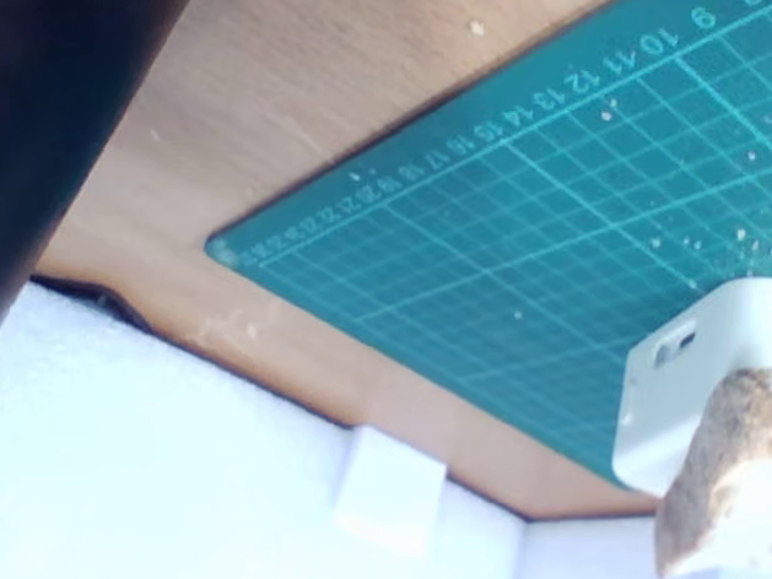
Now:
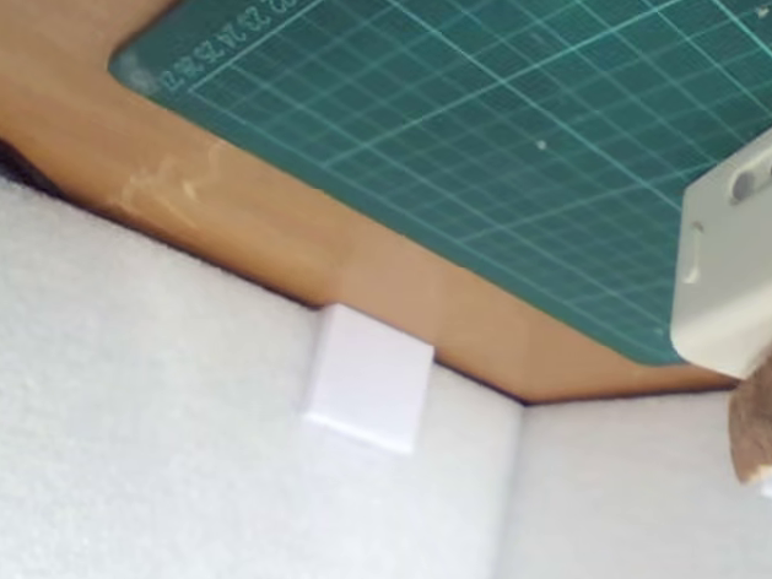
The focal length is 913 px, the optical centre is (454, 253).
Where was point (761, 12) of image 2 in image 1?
[655, 243]
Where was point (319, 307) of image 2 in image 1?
[350, 427]
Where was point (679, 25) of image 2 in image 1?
[602, 245]
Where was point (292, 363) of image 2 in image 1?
[326, 474]
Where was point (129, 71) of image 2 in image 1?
[218, 251]
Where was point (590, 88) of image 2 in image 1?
[549, 280]
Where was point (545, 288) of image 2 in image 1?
[533, 420]
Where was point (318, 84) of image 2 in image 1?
[355, 266]
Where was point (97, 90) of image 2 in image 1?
[193, 261]
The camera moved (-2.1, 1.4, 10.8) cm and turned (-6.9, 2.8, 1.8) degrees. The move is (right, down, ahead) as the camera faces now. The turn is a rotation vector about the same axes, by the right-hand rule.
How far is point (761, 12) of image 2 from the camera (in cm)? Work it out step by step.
Same point in image 1: (655, 243)
Lens distortion: small
Without the rotation = (655, 243) rotated by (6.9, -2.8, -1.8) degrees = (608, 127)
Disparity in x = 608 - 761 = -153 px
Pixels from centre = 608 - 454 = 154 px
Depth = (focal length * move right - pixels from centre * move ahead) / disparity = (913 * (-2.1) - 154 * 10.8) / (-153) = (-1917.3 - 1663.2) / (-153) = -3580.5 / (-153) = 23.4 cm
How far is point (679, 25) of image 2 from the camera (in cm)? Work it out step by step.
Same point in image 1: (602, 245)
Lens distortion: small
Without the rotation = (602, 245) rotated by (6.9, -2.8, -1.8) degrees = (556, 131)
Disparity in x = 556 - 679 = -123 px
Pixels from centre = 556 - 454 = 102 px
Depth = (focal length * move right - pixels from centre * move ahead) / disparity = (913 * (-2.1) - 102 * 10.8) / (-123) = (-1917.3 - 1101.6) / (-123) = -3018.9 / (-123) = 24.5 cm
